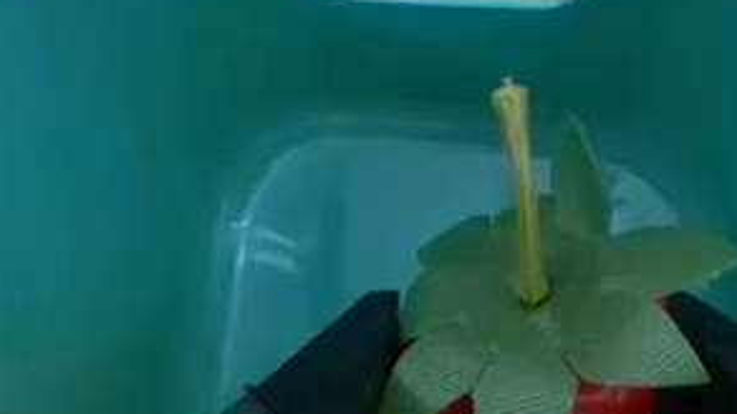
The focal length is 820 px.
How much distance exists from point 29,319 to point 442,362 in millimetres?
57

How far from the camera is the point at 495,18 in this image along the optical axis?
10.9 cm

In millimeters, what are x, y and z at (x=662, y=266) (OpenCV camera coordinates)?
(30, 6, 82)

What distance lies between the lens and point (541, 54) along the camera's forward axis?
115mm

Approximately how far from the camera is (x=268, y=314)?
0.14 meters

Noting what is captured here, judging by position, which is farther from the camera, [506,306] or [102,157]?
[102,157]

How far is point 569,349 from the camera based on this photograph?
8.2 cm

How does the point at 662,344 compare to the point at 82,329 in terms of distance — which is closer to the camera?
the point at 662,344

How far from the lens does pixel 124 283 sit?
12.8 cm

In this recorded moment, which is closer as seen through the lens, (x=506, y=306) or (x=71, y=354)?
(x=506, y=306)

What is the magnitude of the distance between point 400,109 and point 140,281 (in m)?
0.05

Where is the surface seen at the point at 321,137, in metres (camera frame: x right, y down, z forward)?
(-0.008, -0.012, 0.142)

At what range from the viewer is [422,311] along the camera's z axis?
9.1cm

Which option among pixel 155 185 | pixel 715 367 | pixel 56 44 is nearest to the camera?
pixel 715 367

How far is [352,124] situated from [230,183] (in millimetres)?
23

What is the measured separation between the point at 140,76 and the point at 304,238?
0.127 feet

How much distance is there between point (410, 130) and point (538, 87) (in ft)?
0.08

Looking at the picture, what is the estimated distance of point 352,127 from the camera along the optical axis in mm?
141

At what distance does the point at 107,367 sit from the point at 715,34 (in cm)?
9.6

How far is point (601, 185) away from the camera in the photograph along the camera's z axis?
0.318ft

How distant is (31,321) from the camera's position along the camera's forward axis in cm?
11.1

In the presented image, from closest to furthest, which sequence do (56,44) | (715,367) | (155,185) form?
(715,367)
(56,44)
(155,185)

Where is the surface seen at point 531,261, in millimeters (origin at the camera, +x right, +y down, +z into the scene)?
(18, 6, 87)
